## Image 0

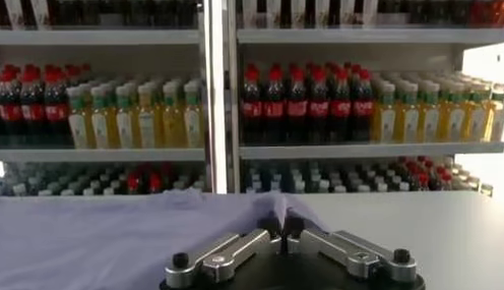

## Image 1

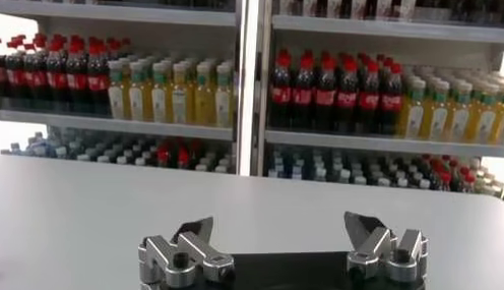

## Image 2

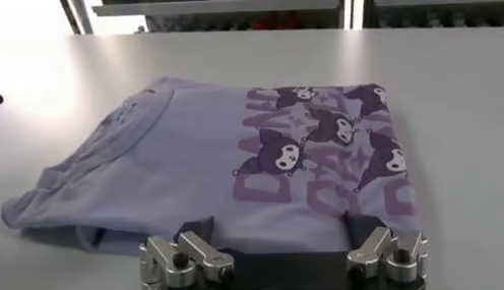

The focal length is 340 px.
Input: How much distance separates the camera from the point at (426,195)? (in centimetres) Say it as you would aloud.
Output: Twenty-four centimetres.
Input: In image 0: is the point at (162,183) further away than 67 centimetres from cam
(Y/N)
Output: Y.
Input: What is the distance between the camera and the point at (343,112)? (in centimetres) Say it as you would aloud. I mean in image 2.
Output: Twenty-nine centimetres.
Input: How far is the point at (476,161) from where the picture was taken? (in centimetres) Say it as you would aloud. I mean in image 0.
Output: One hundred twenty-eight centimetres.
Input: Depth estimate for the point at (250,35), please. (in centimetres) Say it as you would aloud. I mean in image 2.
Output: Fifty-six centimetres.
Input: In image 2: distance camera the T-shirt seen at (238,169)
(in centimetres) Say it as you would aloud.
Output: Twenty-five centimetres.
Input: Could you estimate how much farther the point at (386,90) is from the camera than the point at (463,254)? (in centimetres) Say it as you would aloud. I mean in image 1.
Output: Sixty-four centimetres.
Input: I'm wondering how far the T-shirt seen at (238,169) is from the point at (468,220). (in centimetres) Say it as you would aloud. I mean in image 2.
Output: Sixteen centimetres.
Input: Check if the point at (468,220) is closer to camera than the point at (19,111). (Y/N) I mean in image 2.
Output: Y.
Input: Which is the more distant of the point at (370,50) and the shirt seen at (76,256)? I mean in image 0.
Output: The point at (370,50).
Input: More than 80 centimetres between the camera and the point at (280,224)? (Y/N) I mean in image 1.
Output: N.
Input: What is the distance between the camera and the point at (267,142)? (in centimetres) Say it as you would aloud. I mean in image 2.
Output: Twenty-seven centimetres.
